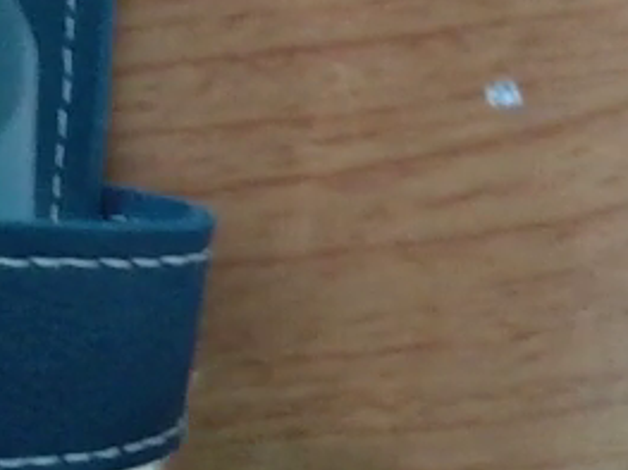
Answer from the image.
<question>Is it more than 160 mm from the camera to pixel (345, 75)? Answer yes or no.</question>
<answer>No.</answer>
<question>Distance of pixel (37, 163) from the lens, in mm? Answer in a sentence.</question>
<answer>The camera depth at pixel (37, 163) is 86 mm.</answer>
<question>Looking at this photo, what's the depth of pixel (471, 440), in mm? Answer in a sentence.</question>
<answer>Seen from the camera, pixel (471, 440) lies at a depth of 95 mm.</answer>
